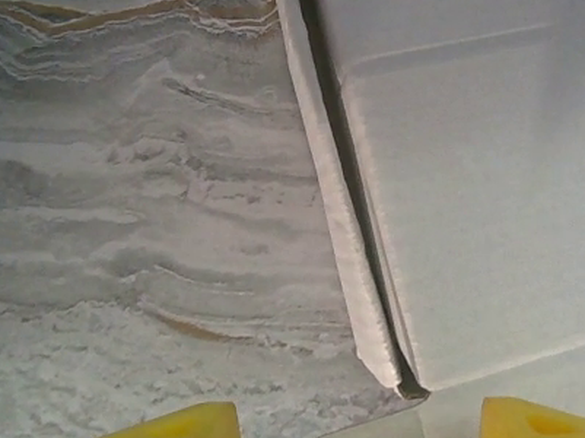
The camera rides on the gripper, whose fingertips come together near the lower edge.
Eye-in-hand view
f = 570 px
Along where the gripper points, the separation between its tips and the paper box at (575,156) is 2.1 inches.
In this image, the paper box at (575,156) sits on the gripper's right.
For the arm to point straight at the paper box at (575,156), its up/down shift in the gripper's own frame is 1.1 inches up.
